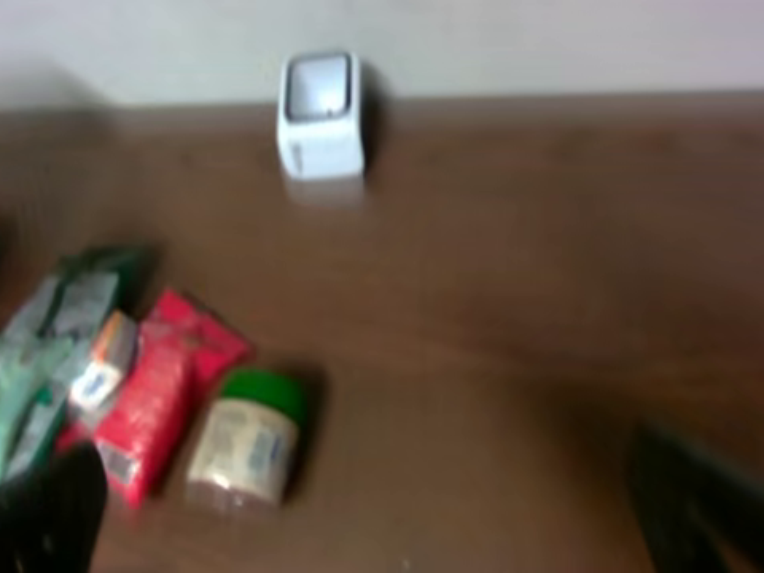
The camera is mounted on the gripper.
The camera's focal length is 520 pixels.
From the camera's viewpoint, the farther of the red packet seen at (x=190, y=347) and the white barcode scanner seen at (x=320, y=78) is the white barcode scanner.
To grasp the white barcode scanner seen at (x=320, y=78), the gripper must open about 8.7 cm.
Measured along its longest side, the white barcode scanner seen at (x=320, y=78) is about 13.0 cm.
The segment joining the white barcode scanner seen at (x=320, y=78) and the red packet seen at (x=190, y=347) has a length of 30.6 cm.
